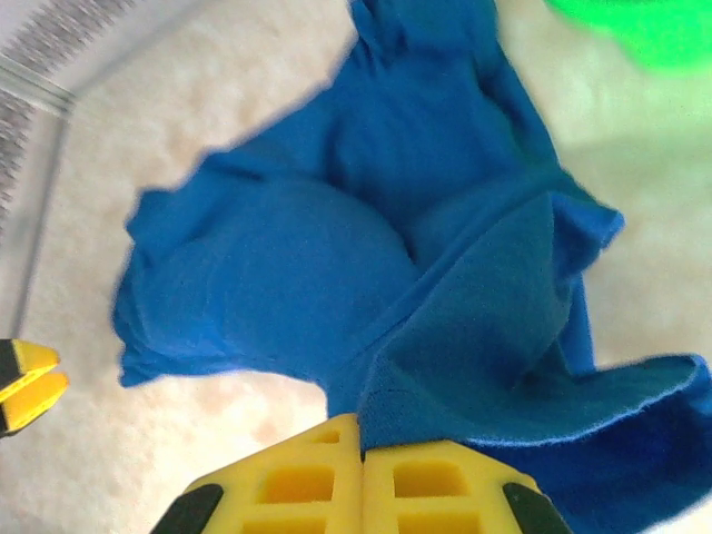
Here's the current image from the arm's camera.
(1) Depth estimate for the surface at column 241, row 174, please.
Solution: 14.7 in.
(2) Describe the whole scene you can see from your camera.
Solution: A crumpled piece of cloth lies on a light, mottled surface, with yellow gripper fingers at the bottom of the view. Another yellow and black object shows at the left edge, and something bright green is partly visible in the top right corner. At the upper left there is a pale frame-like edge beside a speckled grey area.
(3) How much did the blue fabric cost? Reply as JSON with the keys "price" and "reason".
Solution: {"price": null, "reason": "I can't tell the price from a photo."}
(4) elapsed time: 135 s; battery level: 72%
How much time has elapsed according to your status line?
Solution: The elapsed time is 135 s.
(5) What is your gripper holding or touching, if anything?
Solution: A piece of blue cloth.
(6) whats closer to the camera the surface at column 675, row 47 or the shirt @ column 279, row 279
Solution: The surface at column 675, row 47.
